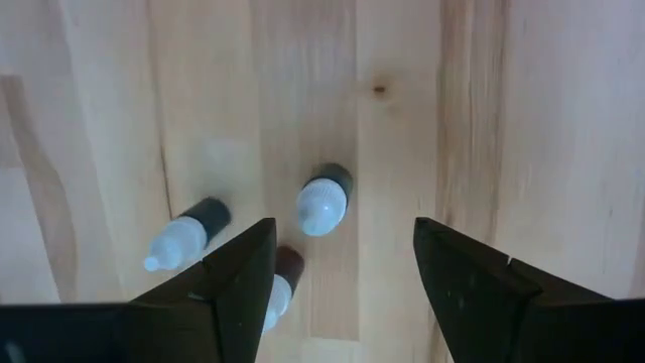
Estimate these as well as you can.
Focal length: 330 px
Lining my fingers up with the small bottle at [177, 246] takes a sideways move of 6.4 cm left.
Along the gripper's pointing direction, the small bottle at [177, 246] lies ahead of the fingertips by 1.1 cm.
